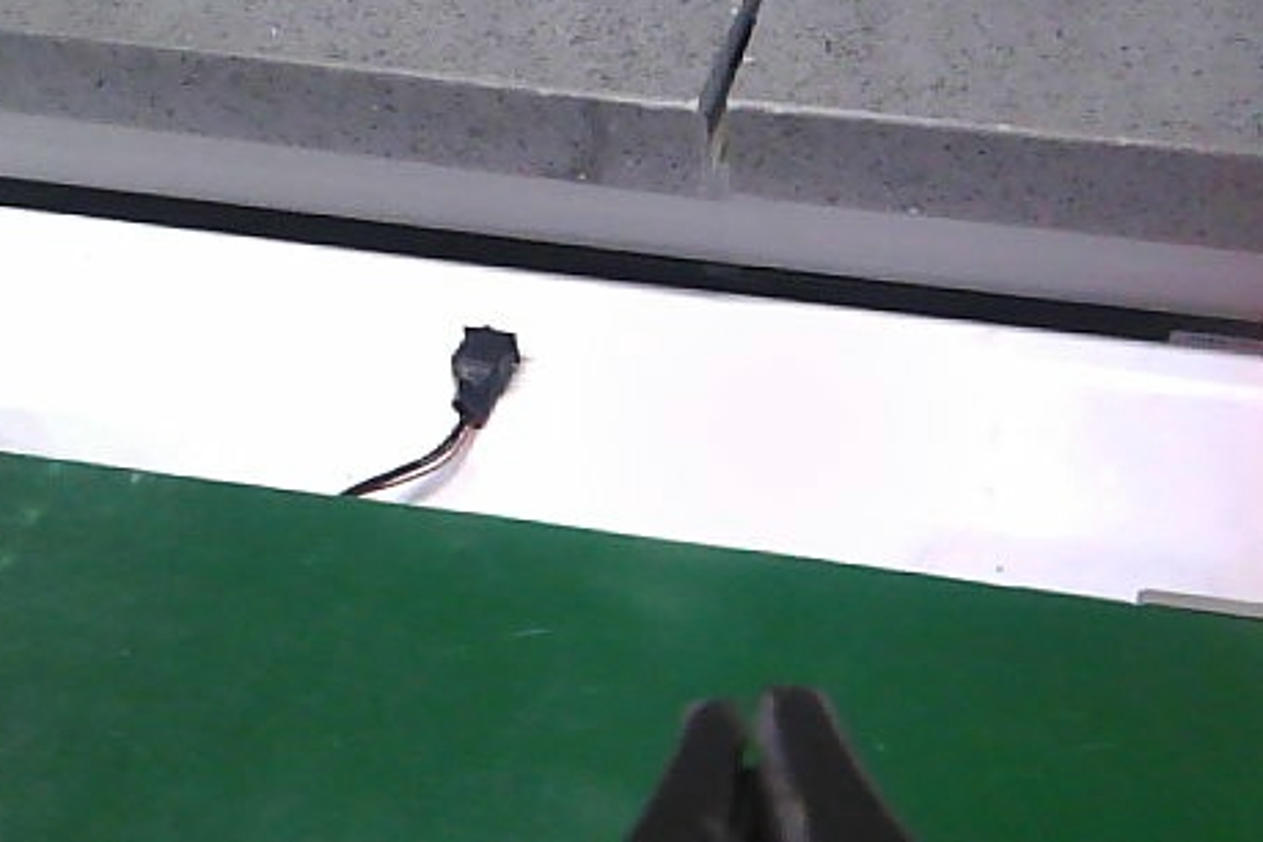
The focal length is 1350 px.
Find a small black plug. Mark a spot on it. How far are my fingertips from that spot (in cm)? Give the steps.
Where the fingertips would meet: at (776, 805), depth ≈ 11.7 cm
Small black plug: at (485, 361), depth ≈ 50.6 cm
Ahead = object depth − fingertip depth = 50.6 − 11.7 = 38.9 cm
Right of the fingertips ≈ -9.9 cm
Down from the fingertips ≈ -5.9 cm
Distance = √(ahead² + right² + down²) = √(38.9² + (-9.9)² + (-5.9)²) = 40.6 cm
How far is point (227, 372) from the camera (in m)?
0.522
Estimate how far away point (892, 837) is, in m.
0.088
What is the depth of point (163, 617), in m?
0.361
